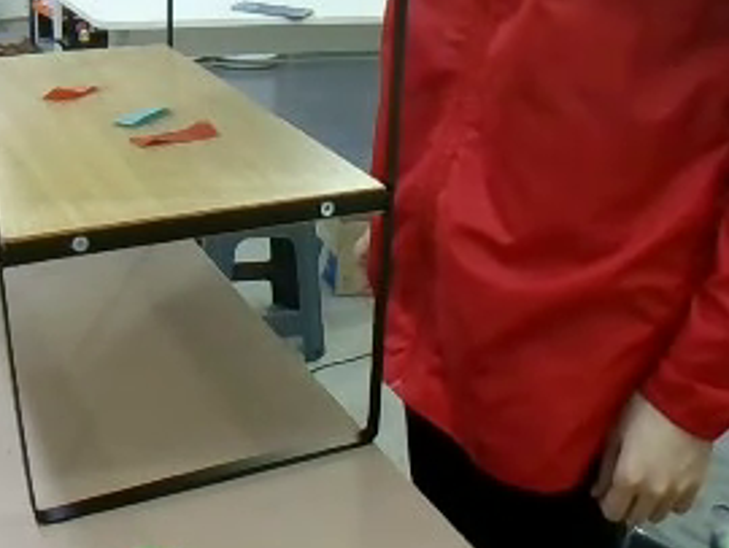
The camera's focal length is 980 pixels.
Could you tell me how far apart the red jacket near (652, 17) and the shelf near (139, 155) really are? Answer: Close to 30.5 centimeters.
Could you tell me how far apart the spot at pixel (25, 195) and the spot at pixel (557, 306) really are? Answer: Close to 32.3 centimeters.
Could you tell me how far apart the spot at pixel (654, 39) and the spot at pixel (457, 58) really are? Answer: Close to 16.0 centimeters.
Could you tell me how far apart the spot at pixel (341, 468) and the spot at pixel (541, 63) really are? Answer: Close to 26.6 centimeters.
